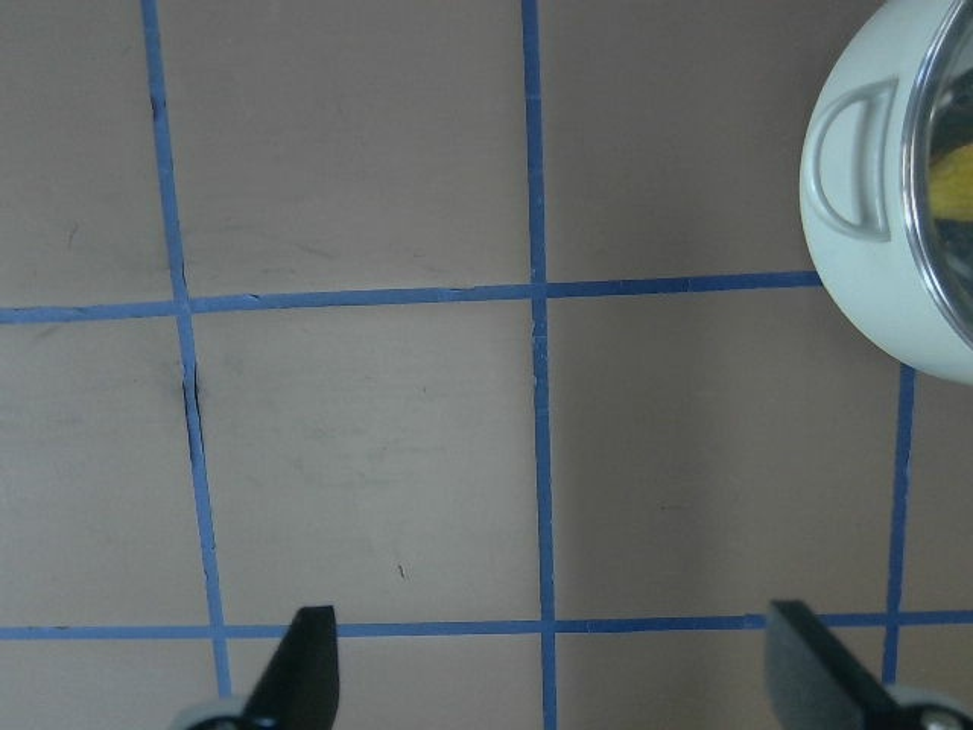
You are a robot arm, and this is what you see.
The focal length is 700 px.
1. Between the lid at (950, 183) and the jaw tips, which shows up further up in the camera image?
the lid at (950, 183)
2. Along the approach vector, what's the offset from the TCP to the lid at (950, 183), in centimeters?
around 21.5 cm
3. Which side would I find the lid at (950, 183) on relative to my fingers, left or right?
right
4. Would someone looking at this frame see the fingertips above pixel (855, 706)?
yes
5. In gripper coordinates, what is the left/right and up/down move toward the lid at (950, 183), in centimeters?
right 22.5 cm / up 13.1 cm
